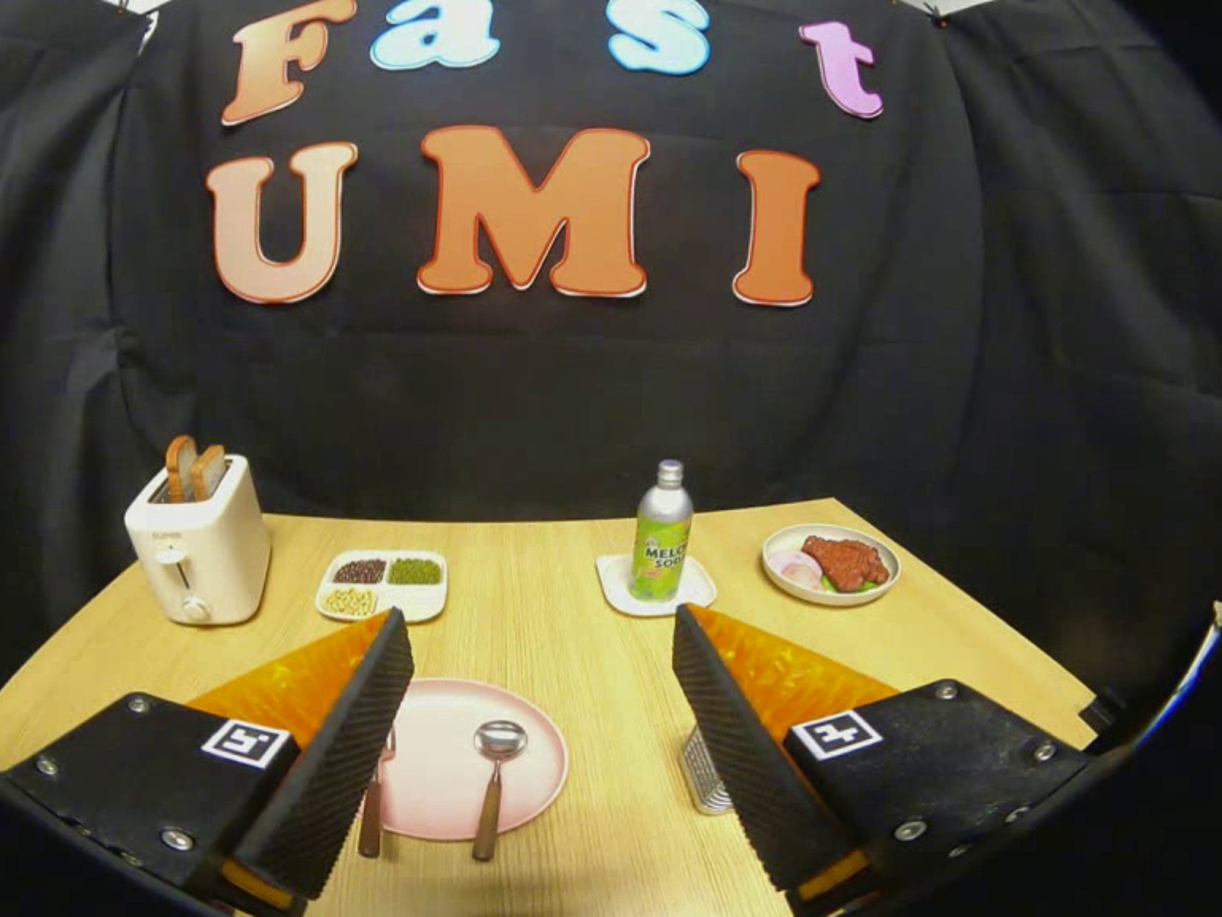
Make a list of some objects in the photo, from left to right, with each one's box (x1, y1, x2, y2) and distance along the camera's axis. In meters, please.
white toaster: [124, 455, 270, 626]; 0.436 m
colorful letter sign: [207, 141, 359, 304]; 0.707 m
pink plate: [380, 679, 567, 841]; 0.295 m
colorful letter sign: [416, 126, 650, 297]; 0.713 m
metal spoon: [472, 720, 528, 861]; 0.339 m
green bottle: [631, 459, 694, 601]; 0.516 m
colorful letter sign: [733, 151, 820, 307]; 0.749 m

